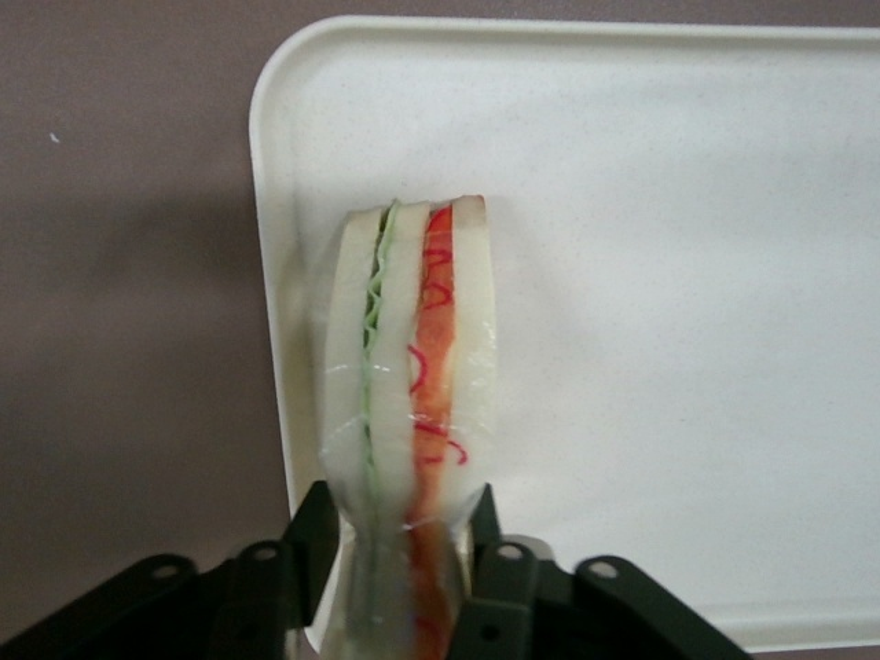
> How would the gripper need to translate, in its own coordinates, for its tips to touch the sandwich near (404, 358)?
In the end effector's own frame, reaching the sandwich near (404, 358) takes a move of 0.002 m right, 0.051 m up and 0.019 m back.
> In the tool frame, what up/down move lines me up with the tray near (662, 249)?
The TCP, moving up or down in the gripper frame to center on the tray near (662, 249), needs to go 0.078 m up.
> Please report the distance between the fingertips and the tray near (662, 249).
The straight-line distance between the gripper tips and the tray near (662, 249) is 0.133 m.
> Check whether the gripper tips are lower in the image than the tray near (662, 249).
Yes.
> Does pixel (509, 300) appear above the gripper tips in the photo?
Yes.
